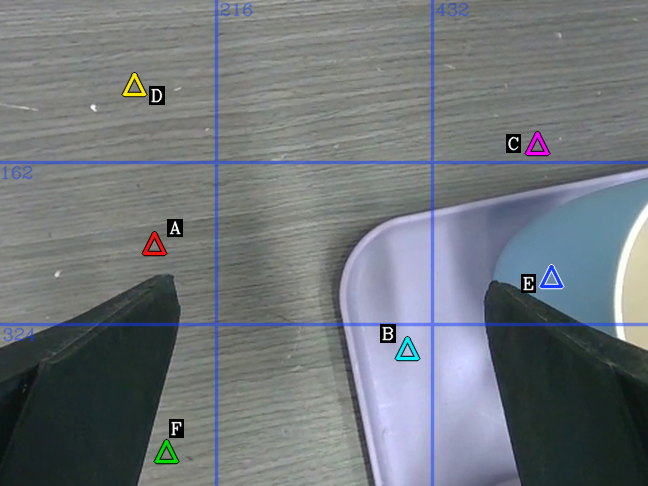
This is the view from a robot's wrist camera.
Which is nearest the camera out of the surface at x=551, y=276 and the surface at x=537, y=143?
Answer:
surface at x=551, y=276
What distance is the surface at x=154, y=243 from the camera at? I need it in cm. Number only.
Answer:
23.0
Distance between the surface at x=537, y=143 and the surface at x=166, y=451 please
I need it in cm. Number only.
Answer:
22.1
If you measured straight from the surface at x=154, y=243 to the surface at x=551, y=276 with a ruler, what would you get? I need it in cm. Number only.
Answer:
16.0
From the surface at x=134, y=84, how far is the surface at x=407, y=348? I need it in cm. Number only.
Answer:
16.9
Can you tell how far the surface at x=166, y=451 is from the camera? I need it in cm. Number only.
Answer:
22.7
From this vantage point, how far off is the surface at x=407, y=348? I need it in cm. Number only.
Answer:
24.1
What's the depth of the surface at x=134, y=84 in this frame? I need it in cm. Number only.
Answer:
23.1
